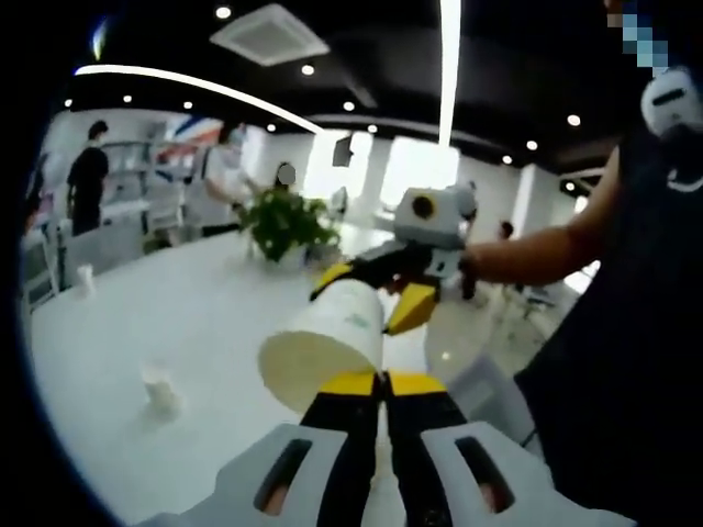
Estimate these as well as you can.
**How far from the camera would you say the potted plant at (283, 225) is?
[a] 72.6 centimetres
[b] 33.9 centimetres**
[a] 72.6 centimetres

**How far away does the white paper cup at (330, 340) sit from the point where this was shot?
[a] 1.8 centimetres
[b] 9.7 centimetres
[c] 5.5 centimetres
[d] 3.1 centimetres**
[b] 9.7 centimetres

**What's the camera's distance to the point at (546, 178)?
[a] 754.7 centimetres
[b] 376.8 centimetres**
[b] 376.8 centimetres

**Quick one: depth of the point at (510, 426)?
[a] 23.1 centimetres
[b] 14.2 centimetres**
[a] 23.1 centimetres

